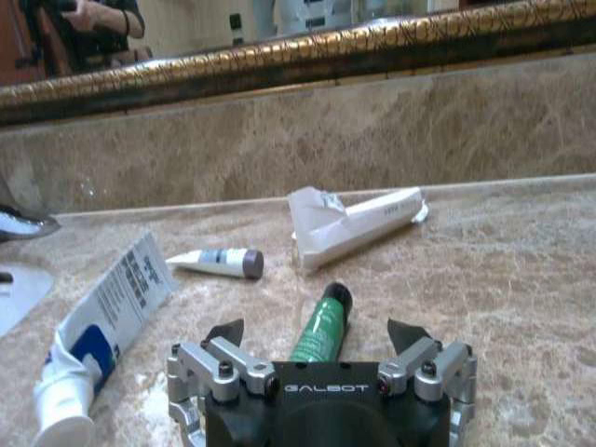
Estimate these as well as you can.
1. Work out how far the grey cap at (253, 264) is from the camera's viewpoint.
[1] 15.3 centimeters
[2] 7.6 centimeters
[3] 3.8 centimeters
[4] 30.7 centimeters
[4] 30.7 centimeters
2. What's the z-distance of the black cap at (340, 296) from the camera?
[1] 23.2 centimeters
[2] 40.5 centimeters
[1] 23.2 centimeters
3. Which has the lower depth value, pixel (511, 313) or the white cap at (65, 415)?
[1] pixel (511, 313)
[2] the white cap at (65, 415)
[2] the white cap at (65, 415)
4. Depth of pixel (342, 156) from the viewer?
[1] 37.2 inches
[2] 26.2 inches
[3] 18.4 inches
[3] 18.4 inches
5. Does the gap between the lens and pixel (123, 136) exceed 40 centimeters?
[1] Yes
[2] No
[1] Yes
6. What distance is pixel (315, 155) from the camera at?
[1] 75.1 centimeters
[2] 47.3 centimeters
[2] 47.3 centimeters
